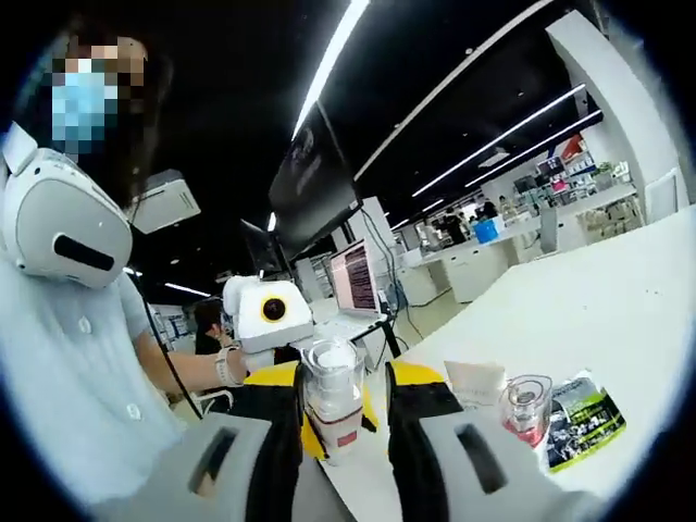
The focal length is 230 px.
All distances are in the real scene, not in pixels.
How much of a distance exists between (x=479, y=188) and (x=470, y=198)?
416 millimetres

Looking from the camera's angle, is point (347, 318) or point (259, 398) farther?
point (347, 318)

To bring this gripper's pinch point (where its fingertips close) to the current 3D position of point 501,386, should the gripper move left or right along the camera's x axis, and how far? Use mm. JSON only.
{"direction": "right", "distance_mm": 100}

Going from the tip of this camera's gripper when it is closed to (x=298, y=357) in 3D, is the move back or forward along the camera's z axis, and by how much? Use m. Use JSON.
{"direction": "forward", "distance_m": 0.077}

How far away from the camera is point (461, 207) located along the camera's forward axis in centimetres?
504.7

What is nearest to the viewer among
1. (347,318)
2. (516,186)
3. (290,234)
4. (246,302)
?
(246,302)

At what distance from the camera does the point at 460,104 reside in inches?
93.55

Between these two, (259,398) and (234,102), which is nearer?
(259,398)

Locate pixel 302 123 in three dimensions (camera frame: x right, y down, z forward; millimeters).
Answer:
(-134, -428, 613)

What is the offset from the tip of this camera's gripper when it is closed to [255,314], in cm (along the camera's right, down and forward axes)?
(-9.4, -0.6, 6.6)

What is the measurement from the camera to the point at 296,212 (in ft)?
2.62

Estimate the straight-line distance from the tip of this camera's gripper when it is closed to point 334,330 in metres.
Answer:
0.61

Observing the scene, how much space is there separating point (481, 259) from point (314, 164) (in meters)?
2.48

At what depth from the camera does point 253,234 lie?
1.45 m

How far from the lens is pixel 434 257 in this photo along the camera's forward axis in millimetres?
3287

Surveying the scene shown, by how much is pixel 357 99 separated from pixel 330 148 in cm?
211.7

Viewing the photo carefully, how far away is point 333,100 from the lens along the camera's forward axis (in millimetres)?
1970

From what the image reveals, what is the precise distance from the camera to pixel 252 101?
1562mm

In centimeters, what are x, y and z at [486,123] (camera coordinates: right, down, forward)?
(243.4, -238.0, 288.1)

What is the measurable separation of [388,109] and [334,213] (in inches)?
98.16

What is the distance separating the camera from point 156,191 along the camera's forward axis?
1664mm

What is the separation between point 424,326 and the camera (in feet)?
8.71

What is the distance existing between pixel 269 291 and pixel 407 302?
388.2cm

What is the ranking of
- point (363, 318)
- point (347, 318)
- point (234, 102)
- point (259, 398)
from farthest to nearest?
point (234, 102)
point (347, 318)
point (363, 318)
point (259, 398)

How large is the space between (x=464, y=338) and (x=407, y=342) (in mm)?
2051

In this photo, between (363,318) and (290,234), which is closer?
(363,318)

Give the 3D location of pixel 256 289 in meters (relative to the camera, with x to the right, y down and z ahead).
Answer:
(-0.082, 0.027, 0.198)
